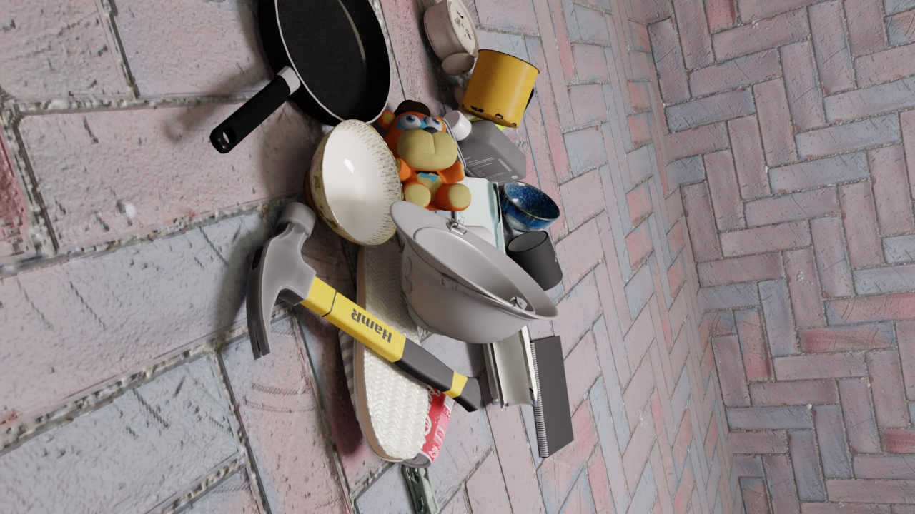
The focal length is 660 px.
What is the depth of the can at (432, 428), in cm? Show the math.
Endpoints: (444, 394), (417, 468)
Physical span ~ 9.8 cm
Span in the image = sqrt((444 - 417)**2 + (468 - 394)**2) = 79 px
Distance = focal length * physical span / span in the image = 660 * 9.8 / 79 = 81.9 cm
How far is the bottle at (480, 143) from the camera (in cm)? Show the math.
Endpoints: (445, 115), (525, 177)
Physical span ~ 16.0 cm
Span in the image = sqrt((525 - 445)**2 + (177 - 115)**2) = 101 px
Distance = focal length * physical span / span in the image = 660 * 16.0 / 101 = 104.6 cm
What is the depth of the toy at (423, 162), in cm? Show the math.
Endpoints: (423, 104), (424, 208)
Physical span ~ 13.7 cm
Span in the image = sqrt((424 - 423)**2 + (208 - 104)**2) = 104 px
Distance = focal length * physical span / span in the image = 660 * 13.7 / 104 = 86.9 cm
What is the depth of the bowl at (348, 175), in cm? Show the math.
Endpoints: (355, 119), (355, 243)
Physical span ~ 14.1 cm
Span in the image = 243 - 119 = 124 px
Distance = focal length * physical span / span in the image = 660 * 14.1 / 124 = 75.0 cm
